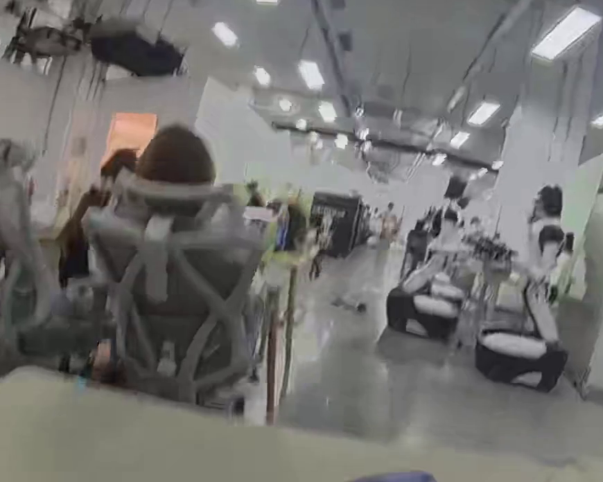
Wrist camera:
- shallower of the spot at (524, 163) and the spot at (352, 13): the spot at (524, 163)
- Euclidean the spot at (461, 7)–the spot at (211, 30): 4.2m
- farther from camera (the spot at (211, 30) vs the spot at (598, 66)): the spot at (211, 30)
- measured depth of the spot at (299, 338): 3.2m
